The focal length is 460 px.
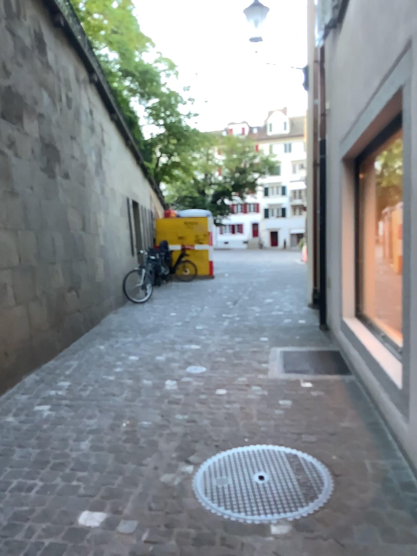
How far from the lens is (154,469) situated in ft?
8.32

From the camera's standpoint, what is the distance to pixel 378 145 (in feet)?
12.0

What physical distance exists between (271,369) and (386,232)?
5.27 feet

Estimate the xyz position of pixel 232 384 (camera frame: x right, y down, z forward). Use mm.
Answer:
(211, 958, 3898)

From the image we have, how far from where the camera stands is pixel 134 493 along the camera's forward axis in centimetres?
231

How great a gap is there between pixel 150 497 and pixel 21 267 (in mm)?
2745

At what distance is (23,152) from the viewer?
4.43 meters

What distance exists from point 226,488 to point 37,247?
3.24m

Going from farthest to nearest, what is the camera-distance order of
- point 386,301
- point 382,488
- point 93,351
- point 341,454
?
point 93,351 → point 386,301 → point 341,454 → point 382,488

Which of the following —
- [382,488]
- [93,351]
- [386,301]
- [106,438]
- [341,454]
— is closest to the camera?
[382,488]

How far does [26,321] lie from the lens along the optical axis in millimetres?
4266

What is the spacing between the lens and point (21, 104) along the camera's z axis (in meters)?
4.40

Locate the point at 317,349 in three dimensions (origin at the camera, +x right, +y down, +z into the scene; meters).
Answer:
(1.18, 0.84, 4.92)

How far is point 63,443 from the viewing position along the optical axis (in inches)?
112

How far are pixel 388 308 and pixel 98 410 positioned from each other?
7.66 ft

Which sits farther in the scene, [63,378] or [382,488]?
[63,378]

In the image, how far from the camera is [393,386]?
290 cm

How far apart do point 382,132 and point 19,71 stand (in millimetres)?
3379

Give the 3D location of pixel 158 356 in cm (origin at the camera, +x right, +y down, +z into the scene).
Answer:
(-51, 88, 478)

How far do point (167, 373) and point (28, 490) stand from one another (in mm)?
1992

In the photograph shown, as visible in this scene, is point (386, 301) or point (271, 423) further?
point (386, 301)

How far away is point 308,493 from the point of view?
7.31ft

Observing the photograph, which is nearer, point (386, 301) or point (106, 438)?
point (106, 438)
